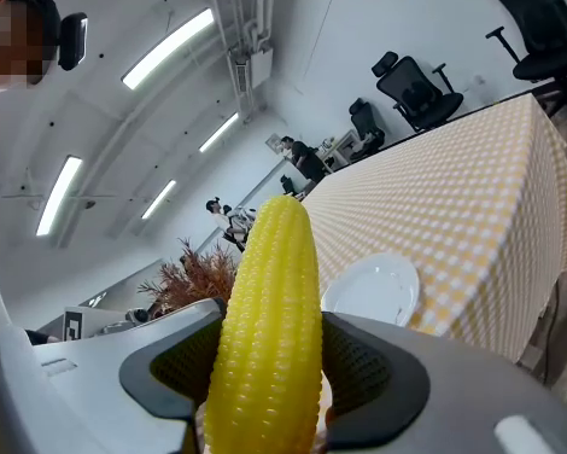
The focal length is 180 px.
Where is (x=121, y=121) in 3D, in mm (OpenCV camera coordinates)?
(-2490, -1626, 1951)

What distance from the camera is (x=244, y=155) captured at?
484.9cm

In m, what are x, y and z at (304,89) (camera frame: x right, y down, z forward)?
(0.470, -2.795, 3.190)

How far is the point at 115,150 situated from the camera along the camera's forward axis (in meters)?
2.09

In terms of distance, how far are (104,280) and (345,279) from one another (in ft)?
14.65

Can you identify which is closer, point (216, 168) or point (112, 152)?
point (112, 152)

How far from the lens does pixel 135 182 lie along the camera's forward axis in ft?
10.38

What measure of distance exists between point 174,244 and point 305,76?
529.9 centimetres

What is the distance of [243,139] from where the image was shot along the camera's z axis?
15.675 feet

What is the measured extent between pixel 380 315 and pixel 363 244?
0.16 m

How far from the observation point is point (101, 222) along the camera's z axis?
2933 millimetres

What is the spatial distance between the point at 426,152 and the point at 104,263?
4.95m

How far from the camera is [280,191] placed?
17.172 ft

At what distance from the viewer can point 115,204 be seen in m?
3.00

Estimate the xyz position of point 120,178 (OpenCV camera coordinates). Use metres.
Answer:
(-3.133, -0.922, 2.677)

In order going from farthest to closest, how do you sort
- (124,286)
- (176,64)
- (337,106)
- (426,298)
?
1. (124,286)
2. (337,106)
3. (176,64)
4. (426,298)

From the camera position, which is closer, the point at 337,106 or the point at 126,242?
the point at 337,106

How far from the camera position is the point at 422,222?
0.24m

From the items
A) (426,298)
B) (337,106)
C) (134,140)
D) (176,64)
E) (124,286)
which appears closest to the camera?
(426,298)

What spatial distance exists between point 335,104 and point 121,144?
3773 millimetres

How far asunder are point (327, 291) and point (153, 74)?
3.39 meters

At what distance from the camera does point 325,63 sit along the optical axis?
2255mm

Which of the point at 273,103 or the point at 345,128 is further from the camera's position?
the point at 273,103
